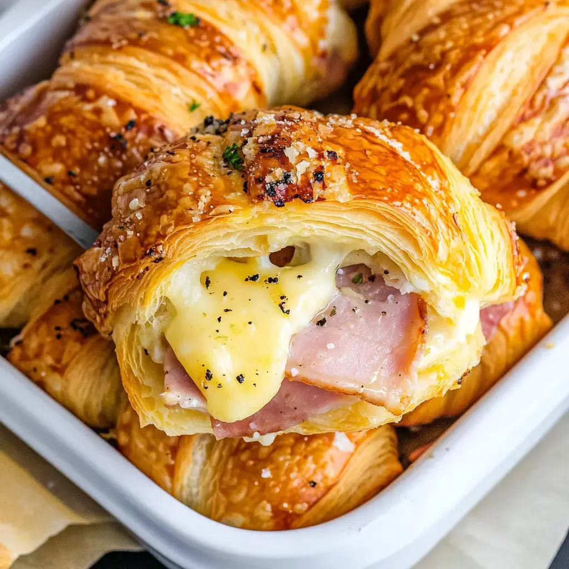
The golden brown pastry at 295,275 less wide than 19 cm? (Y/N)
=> Y.
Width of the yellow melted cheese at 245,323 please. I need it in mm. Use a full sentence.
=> A gripper closing on the yellow melted cheese at 245,323 needs an opening of about 37 mm.
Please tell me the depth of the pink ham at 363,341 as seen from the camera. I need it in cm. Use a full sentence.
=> The pink ham at 363,341 lies at roughly 22 cm from the camera.
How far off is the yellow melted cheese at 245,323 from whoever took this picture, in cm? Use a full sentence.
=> Seen from the camera, the yellow melted cheese at 245,323 lies at a depth of 21 cm.
